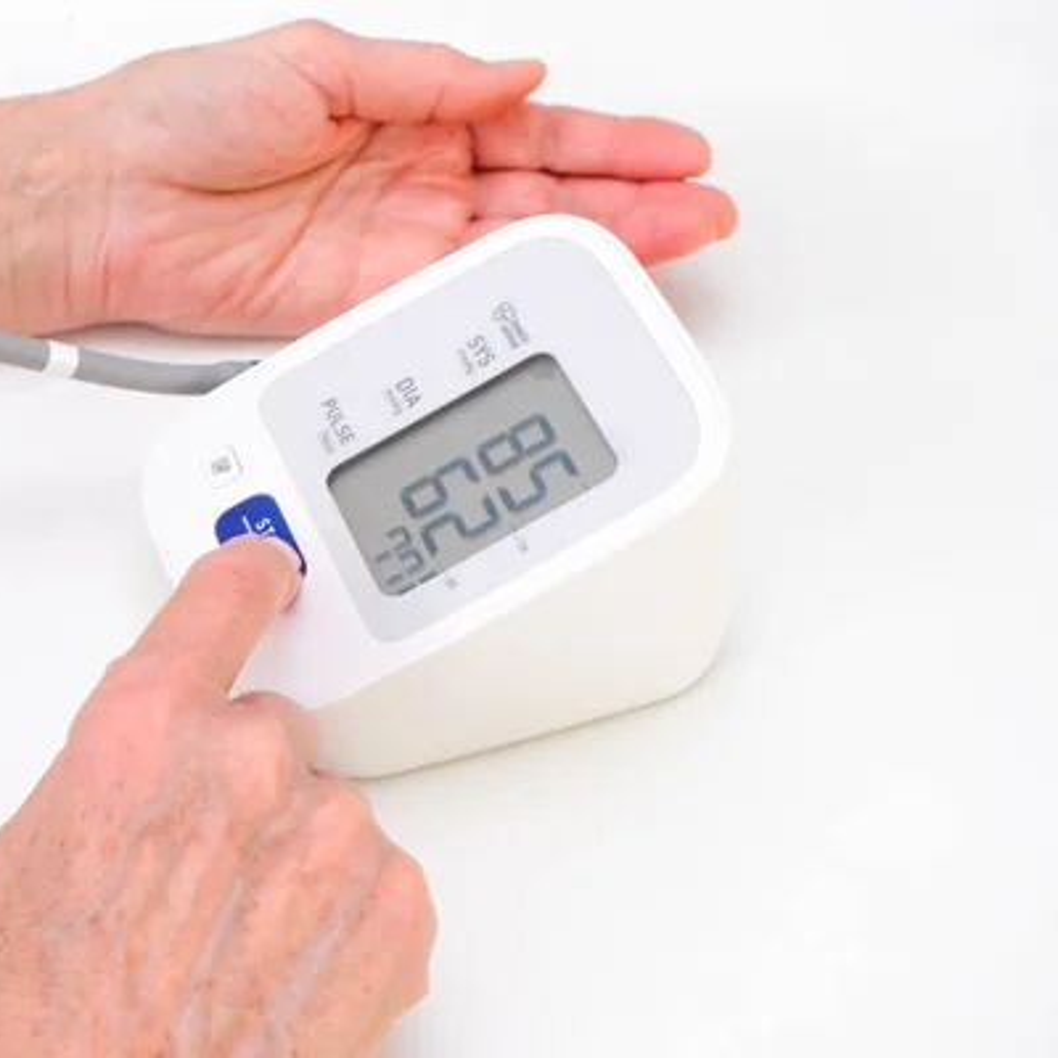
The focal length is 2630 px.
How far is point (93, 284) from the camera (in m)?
0.693
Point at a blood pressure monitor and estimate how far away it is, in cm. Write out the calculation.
Pixel: (472, 503)
Edges: (175, 577), (720, 403)
Apparent span = √((720 − 175)² + (577 − 403)²) = 572 px
Actual span ≈ 13.0 cm
Distance = focal length × actual span / apparent span = 2630 × 13.0 / 572 = 59.8 cm
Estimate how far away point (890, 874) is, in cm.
60.1
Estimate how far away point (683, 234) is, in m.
0.673
